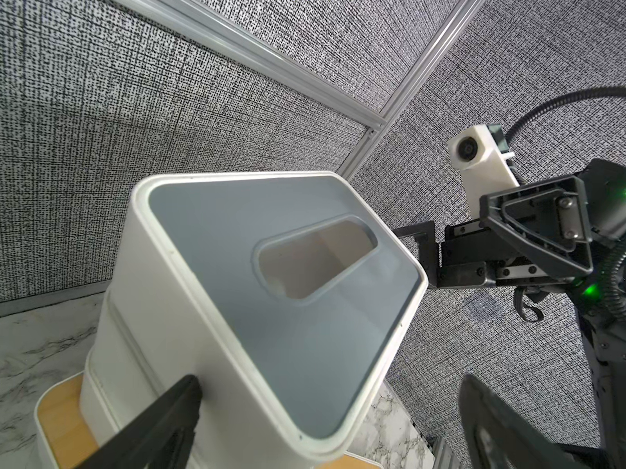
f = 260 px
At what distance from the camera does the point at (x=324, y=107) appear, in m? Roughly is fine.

Somewhere near 0.58 m.

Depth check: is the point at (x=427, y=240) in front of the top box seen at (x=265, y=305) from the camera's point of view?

nope

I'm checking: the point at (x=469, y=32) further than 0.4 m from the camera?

yep

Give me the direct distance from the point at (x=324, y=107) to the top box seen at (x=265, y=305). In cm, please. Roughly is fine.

It's about 55 cm.

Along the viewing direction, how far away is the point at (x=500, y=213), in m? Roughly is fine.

Somewhere near 0.16 m.

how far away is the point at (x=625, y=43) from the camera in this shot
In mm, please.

I'd say 447 mm.

